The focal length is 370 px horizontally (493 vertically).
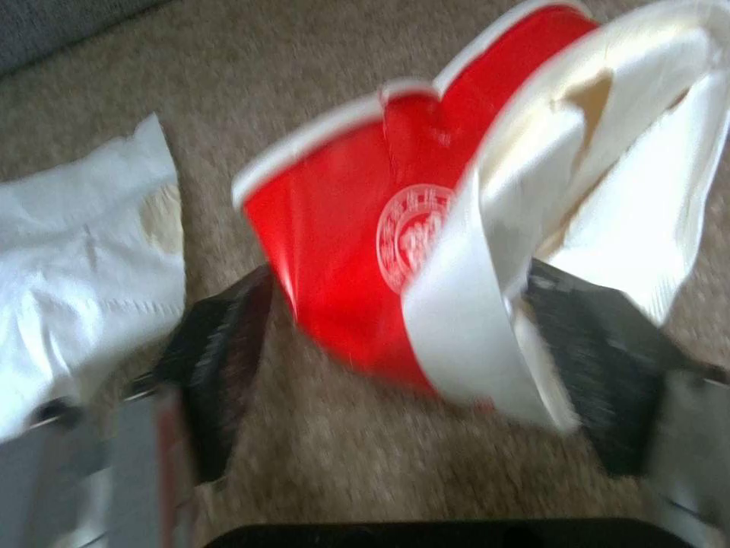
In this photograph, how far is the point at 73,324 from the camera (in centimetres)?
10.4

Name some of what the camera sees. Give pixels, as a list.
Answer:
- red-and-white crushed carton [358, 259]

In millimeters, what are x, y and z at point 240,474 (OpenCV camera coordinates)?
(-39, 47, 113)

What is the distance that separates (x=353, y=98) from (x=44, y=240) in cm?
13.0

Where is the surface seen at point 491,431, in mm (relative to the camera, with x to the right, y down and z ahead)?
(41, 40, 121)

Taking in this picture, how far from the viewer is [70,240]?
11.9 cm

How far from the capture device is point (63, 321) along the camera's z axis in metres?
0.103

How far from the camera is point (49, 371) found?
97mm

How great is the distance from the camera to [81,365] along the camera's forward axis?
0.332ft

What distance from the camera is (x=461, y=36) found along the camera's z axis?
189 millimetres

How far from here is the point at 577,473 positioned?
0.116 metres

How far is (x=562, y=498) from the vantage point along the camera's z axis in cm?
11.4
